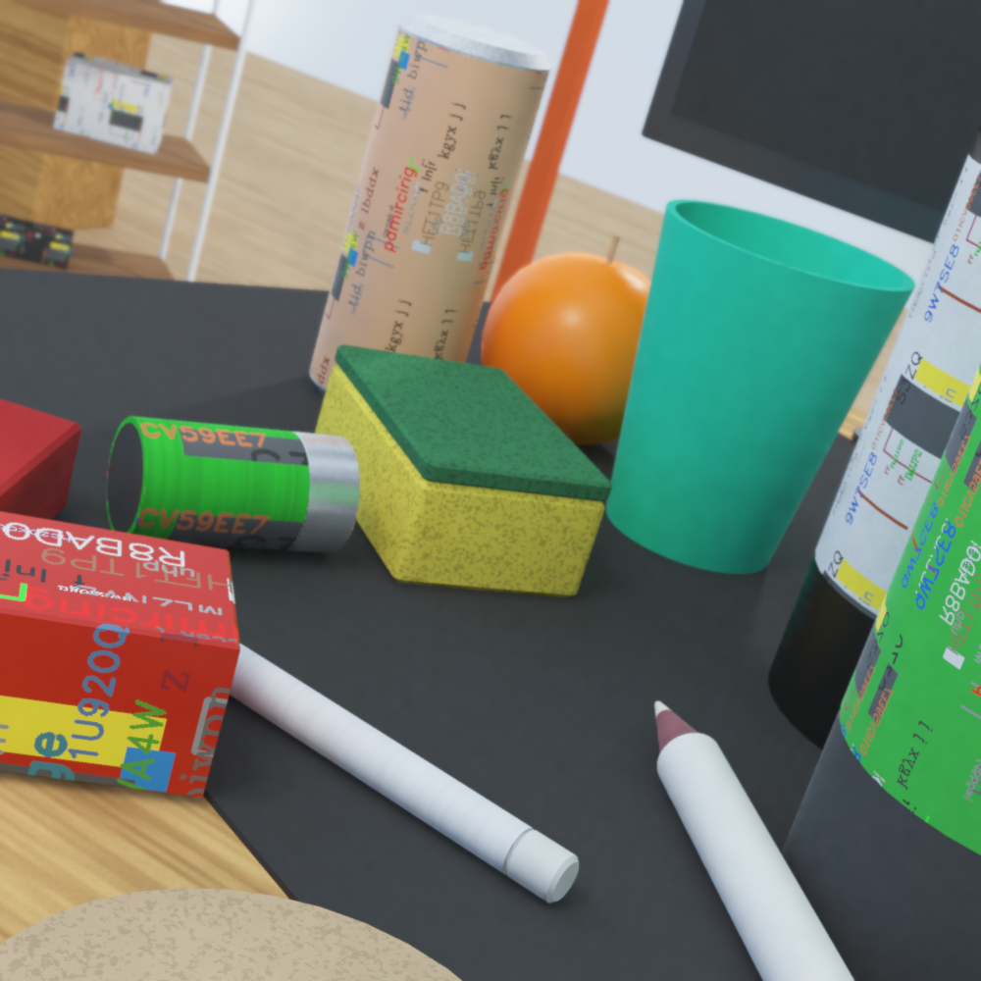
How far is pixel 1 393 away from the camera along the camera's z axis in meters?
0.517

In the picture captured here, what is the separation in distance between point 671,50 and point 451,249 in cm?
13.5

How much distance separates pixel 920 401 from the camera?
16.77 inches

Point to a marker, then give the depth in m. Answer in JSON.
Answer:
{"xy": [405, 778], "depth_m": 0.361}

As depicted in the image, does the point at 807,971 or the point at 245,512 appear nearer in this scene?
the point at 807,971

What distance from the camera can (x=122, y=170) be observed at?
3.361 metres

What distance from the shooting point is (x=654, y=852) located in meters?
0.379

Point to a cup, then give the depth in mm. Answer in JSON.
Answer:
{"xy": [743, 380], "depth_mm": 517}

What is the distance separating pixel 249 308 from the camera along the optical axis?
669mm

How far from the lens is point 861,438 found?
45.5 centimetres

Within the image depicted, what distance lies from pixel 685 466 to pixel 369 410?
104mm

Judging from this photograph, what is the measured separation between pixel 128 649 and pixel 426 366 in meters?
0.222

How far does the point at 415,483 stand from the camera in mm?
463

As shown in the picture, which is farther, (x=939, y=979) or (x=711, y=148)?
(x=711, y=148)

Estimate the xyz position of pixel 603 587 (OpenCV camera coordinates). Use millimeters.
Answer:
(34, 29, 511)

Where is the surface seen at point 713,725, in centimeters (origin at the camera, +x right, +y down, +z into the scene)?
(5.9, 6.2, 44.6)

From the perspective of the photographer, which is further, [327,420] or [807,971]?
[327,420]

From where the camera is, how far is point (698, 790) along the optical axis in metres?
0.384

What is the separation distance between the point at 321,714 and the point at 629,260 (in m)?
4.220
